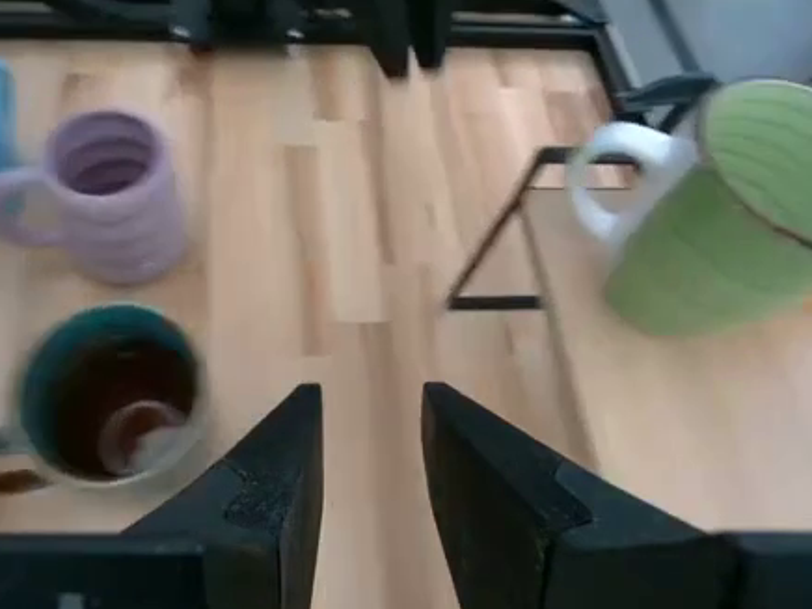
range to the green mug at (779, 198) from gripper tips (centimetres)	25.6
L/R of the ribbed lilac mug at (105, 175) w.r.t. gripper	left
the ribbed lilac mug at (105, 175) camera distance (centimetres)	42.6
